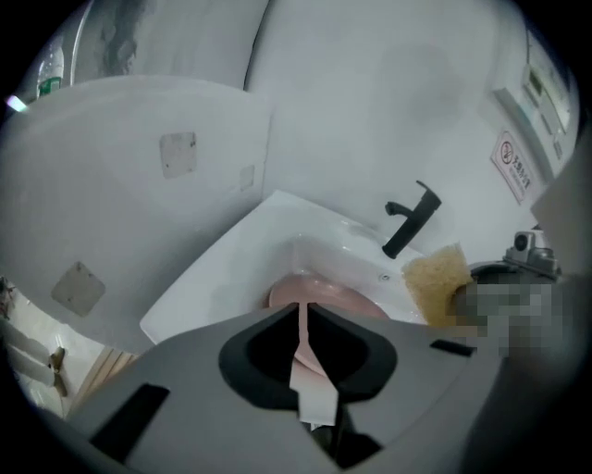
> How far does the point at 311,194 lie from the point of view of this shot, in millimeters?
383 millimeters
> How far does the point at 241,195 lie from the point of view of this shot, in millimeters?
329 millimeters
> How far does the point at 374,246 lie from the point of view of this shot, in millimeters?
332 millimeters
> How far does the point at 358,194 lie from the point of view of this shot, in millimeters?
346 millimeters
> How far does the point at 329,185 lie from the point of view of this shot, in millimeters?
356 millimeters
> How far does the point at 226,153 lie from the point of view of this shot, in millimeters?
219 millimeters
